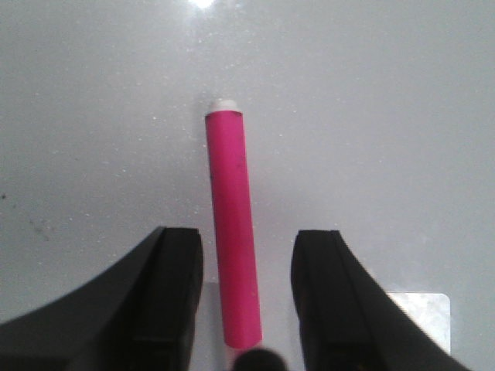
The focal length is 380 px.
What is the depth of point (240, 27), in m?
0.168
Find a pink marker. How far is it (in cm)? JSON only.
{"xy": [231, 232], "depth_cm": 15.3}
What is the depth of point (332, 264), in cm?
9.6
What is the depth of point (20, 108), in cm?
16.4
